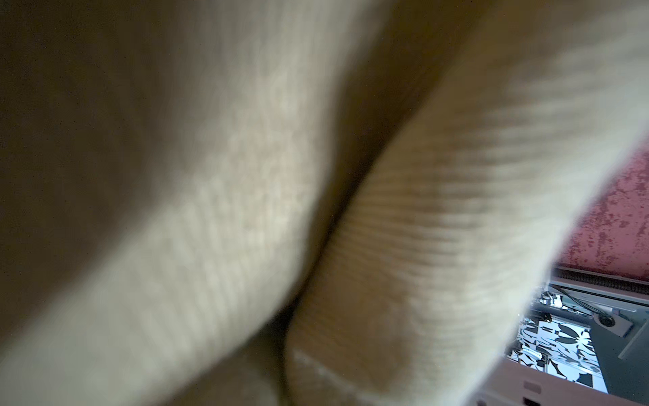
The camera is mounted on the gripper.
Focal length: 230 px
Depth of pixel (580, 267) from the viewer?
39.7 centimeters
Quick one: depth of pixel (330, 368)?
5.6 centimeters
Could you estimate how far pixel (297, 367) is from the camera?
5.9 centimeters
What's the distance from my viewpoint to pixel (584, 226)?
34.7 centimeters
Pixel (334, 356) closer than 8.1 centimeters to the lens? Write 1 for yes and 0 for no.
1
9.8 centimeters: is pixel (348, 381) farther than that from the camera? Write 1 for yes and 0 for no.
0
